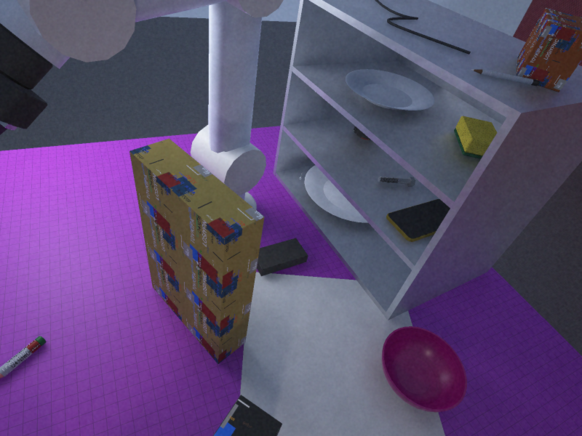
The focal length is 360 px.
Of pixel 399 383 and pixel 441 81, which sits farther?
pixel 441 81

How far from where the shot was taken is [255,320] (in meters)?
0.67

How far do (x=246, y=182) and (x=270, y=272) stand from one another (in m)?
0.19

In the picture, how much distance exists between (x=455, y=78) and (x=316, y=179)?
535mm

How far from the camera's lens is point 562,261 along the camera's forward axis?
2108 mm

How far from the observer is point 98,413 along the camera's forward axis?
0.52 meters

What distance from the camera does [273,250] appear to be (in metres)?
0.77

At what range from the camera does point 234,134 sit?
2.206 feet

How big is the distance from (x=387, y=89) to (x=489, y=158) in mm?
382

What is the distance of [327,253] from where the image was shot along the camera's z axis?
0.82m

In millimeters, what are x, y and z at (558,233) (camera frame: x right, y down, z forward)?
(1698, 99, 2297)

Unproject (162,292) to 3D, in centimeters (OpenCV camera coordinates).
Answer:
(-23.1, 13.4, 65.2)

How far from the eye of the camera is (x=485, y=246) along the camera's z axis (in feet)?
2.32

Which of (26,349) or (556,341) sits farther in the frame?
(556,341)

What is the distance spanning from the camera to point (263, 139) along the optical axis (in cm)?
112.9

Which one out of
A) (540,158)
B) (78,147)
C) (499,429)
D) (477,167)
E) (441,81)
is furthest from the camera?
(78,147)

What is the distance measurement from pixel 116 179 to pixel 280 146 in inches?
16.30
